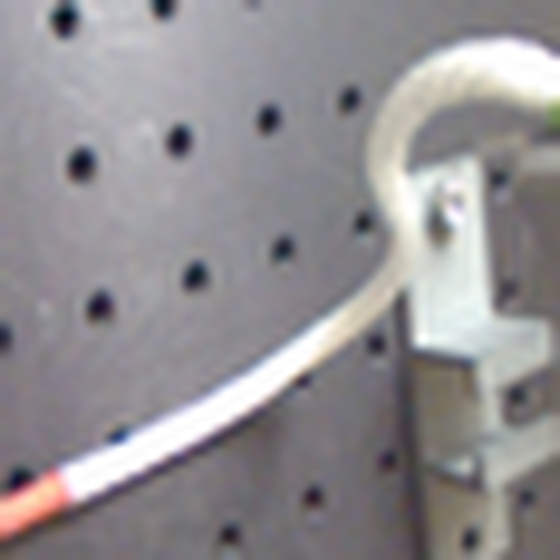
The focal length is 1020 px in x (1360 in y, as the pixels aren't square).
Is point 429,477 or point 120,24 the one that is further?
point 429,477

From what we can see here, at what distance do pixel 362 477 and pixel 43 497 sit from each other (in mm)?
88

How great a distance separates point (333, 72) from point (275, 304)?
47 millimetres

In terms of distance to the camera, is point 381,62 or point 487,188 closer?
point 381,62

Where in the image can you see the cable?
[246,400]

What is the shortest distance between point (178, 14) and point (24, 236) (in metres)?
0.054

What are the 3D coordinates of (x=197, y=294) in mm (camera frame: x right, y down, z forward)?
(-19, 3, 242)

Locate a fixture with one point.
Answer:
(468, 410)

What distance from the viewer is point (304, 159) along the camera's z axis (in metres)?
0.253

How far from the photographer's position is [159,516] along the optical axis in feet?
0.776

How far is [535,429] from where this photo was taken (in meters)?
0.262

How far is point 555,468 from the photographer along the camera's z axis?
1.004 ft

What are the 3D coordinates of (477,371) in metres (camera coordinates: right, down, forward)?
(0.049, 0.017, 0.249)

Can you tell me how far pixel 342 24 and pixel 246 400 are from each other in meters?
0.076

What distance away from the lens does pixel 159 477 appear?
23.6cm

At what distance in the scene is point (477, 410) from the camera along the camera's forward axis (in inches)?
11.06

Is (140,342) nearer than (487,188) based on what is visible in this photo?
Yes

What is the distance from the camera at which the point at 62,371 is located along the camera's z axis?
22.3cm

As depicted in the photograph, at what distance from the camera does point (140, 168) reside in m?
0.230
